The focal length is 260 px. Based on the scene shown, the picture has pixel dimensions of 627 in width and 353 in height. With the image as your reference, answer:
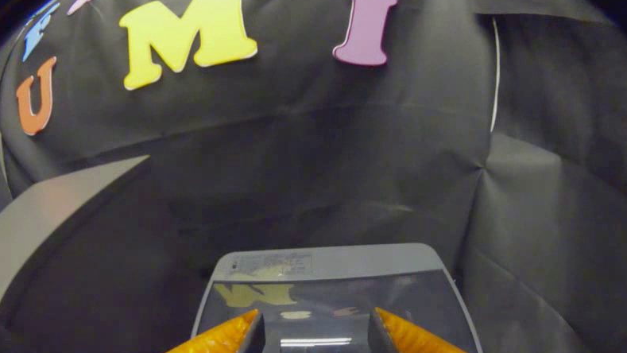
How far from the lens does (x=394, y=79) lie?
1.989 feet

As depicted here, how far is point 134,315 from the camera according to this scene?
19.1 cm

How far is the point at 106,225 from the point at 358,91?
613mm

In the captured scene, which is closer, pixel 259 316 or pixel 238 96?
pixel 259 316

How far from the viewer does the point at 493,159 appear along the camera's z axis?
1.745 feet

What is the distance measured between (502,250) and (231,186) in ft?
2.478

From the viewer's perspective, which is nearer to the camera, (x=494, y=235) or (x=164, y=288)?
(x=164, y=288)

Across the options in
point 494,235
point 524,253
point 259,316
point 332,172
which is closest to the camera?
point 259,316

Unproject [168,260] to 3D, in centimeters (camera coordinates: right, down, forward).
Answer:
(-20.9, 12.7, 30.3)

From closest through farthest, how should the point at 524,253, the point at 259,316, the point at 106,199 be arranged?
the point at 259,316, the point at 106,199, the point at 524,253

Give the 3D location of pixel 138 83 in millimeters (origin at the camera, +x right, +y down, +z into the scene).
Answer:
(-437, -292, 490)

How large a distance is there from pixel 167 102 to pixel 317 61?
1.244 ft

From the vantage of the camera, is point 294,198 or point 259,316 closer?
point 259,316

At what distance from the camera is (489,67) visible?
1.547 ft

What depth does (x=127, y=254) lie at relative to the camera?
21.9cm

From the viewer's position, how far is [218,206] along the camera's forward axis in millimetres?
732

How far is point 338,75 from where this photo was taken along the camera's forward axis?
58.6 centimetres

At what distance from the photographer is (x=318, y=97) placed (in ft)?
2.003

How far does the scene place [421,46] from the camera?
52.8 centimetres

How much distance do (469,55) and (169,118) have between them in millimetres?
766

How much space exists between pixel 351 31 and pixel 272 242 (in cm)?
76.5

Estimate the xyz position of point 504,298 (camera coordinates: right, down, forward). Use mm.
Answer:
(489, 331, 439)

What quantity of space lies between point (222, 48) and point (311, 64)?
0.210 meters
